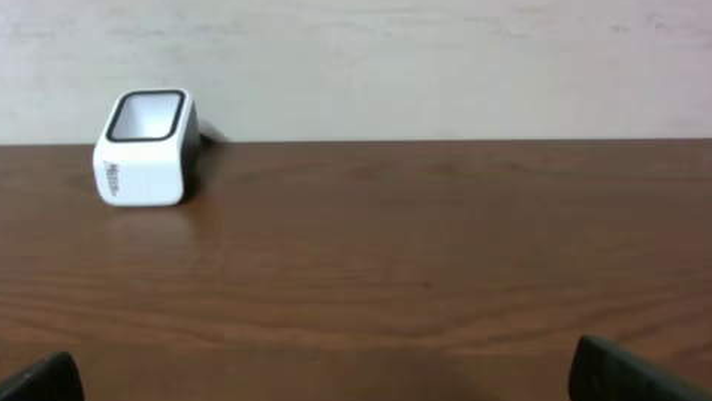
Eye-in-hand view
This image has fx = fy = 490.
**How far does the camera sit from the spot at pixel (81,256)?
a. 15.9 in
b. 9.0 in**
a. 15.9 in

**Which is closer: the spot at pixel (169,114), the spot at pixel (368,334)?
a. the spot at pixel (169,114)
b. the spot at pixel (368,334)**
b. the spot at pixel (368,334)

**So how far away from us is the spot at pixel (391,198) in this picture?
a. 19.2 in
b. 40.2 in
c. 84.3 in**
a. 19.2 in

